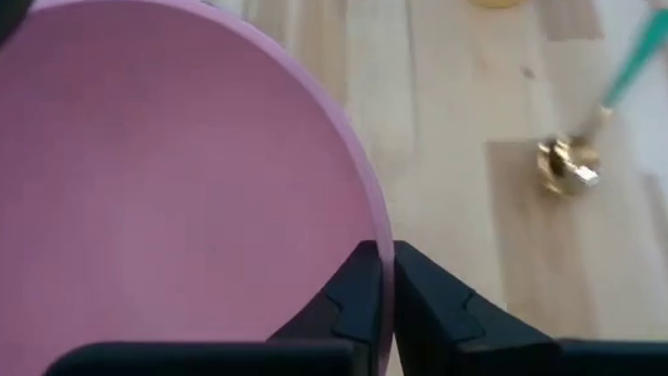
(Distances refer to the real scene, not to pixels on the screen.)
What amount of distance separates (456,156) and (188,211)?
173 millimetres

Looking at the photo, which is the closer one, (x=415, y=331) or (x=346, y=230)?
(x=415, y=331)

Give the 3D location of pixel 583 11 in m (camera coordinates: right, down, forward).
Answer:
(0.175, -0.124, 0.278)

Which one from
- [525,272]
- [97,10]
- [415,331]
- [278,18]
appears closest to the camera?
[415,331]

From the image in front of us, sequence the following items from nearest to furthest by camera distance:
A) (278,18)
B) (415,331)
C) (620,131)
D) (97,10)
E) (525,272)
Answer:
1. (415,331)
2. (97,10)
3. (525,272)
4. (620,131)
5. (278,18)

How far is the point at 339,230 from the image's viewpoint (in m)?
0.115

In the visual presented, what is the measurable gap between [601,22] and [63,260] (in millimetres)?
337

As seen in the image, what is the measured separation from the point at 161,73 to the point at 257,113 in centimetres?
2.9

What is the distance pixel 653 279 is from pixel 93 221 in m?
0.267

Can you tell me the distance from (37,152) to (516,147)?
23.8 centimetres

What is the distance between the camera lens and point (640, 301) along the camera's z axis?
0.210m

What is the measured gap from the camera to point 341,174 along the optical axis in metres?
0.111

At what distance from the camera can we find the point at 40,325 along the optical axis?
0.131m

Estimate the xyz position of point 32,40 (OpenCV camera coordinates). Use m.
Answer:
(-0.082, -0.040, 0.113)

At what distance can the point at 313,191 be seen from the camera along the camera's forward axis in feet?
0.386

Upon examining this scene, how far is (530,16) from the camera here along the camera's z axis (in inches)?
11.08

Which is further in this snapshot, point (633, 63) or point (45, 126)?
point (633, 63)

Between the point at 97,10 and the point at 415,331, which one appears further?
the point at 97,10

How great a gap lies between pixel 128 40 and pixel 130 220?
57mm

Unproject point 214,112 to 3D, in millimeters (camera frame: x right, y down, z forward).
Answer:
(-35, -22, 120)

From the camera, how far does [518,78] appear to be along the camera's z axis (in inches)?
10.45

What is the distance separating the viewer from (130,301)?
136mm

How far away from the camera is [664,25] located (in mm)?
262
